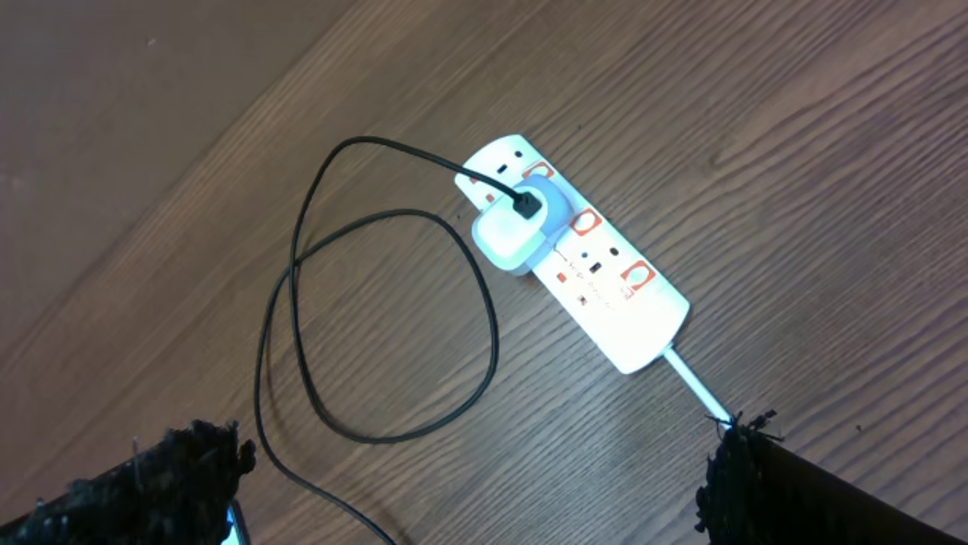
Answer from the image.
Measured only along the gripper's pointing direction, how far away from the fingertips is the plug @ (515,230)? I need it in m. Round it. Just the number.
0.25
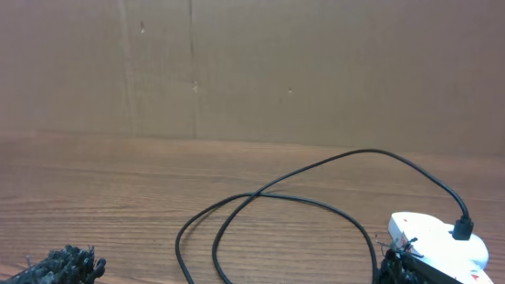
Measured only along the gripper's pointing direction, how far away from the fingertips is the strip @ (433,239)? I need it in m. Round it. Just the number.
0.16
